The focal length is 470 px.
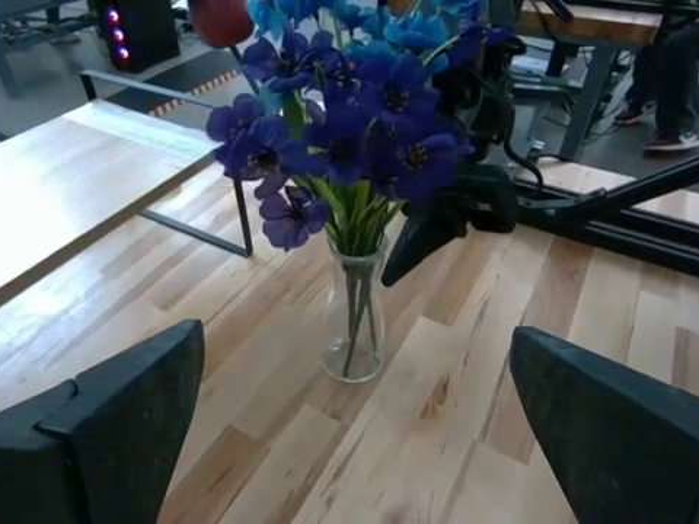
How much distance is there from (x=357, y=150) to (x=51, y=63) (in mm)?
4070

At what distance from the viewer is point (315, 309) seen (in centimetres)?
48.6

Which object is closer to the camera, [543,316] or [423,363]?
[423,363]

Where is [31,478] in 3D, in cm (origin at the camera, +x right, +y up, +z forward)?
(-3.5, -2.4, 4.9)

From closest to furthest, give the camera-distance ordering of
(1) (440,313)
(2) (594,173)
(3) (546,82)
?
(1) (440,313) → (2) (594,173) → (3) (546,82)

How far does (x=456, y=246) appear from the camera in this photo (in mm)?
567

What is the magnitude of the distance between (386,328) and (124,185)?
0.898 ft

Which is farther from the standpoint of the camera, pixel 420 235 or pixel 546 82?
pixel 546 82

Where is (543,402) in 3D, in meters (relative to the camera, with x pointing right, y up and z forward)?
(0.039, -0.028, 0.097)

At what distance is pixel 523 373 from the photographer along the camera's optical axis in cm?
10.5

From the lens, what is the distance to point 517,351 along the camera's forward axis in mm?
109

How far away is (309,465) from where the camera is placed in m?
0.364

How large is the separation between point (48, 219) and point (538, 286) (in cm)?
47.2

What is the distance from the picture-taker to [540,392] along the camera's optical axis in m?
0.098

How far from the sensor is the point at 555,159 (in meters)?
0.718

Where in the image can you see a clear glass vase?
(354, 328)

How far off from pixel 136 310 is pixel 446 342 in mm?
316

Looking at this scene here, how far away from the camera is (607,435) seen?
8.0cm
